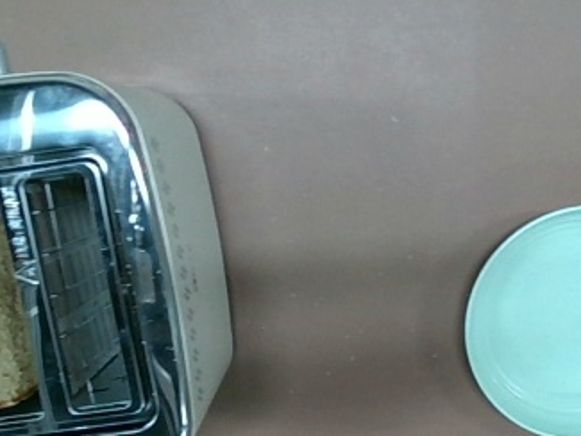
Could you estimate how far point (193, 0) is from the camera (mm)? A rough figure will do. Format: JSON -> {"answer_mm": 554}
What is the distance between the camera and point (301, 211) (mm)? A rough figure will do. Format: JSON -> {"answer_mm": 570}
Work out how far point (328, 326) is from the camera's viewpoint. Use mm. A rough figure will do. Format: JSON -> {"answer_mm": 580}
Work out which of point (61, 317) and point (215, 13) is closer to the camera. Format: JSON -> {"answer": "point (61, 317)"}
